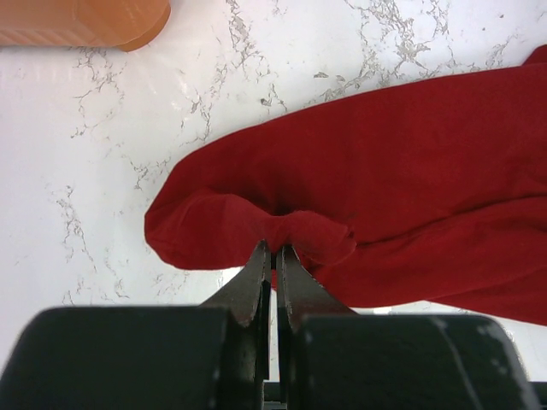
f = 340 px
Looking through the camera, the spot at pixel (328, 327) is about 1.3 inches away.
From the lens, the shirt at (410, 163) is about 12.5 inches away.
From where the picture was taken, the spot at pixel (64, 137) is about 13.4 inches away.
The vector from the spot at pixel (300, 145) to the shirt at (410, 163) has a length of 4.2 inches.
The distance between the lens and the spot at pixel (181, 70) is 13.4 inches.
In this image, the depth of the spot at pixel (254, 61) is roughly 13.4 inches.
The z-distance from the camera to the spot at pixel (300, 145) is 12.1 inches.
The spot at pixel (221, 125) has a depth from the camera of 13.3 inches.
